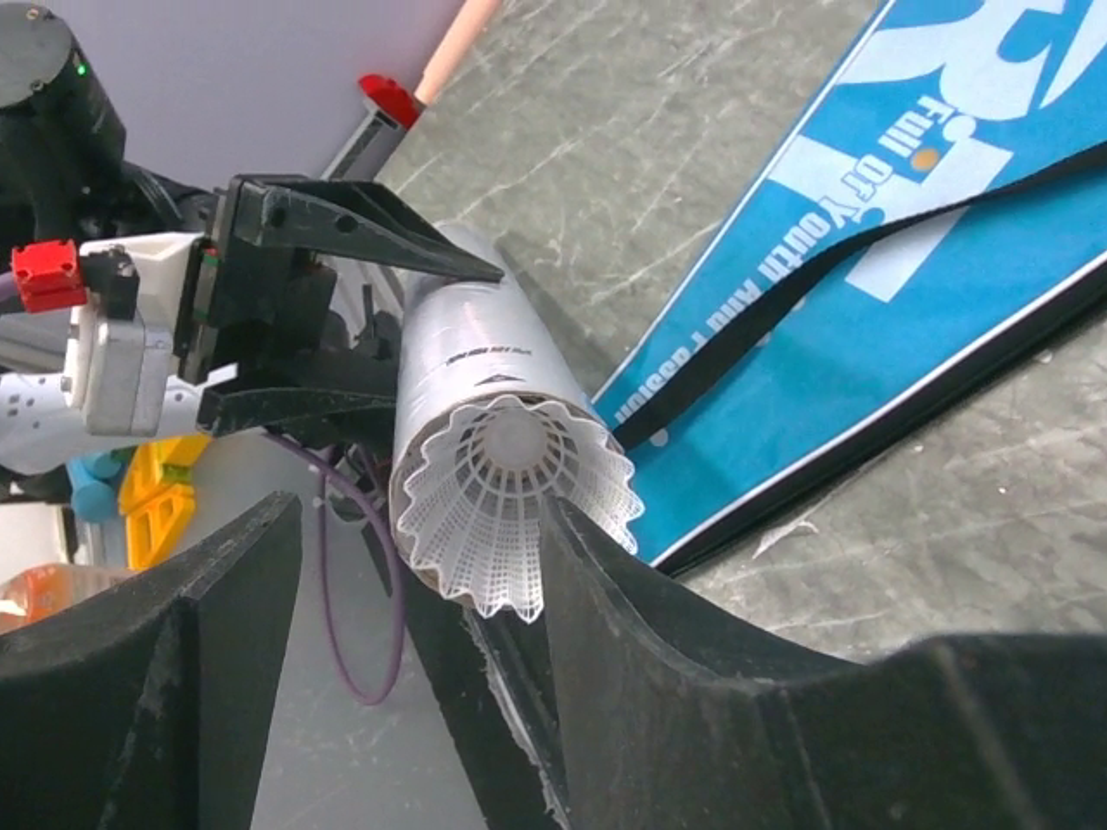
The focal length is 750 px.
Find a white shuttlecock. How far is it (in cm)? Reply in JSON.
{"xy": [516, 450], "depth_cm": 21.5}
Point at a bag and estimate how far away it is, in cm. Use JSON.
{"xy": [948, 215], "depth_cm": 35.0}
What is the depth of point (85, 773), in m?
0.061
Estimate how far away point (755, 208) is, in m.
0.415
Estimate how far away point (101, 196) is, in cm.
31.7
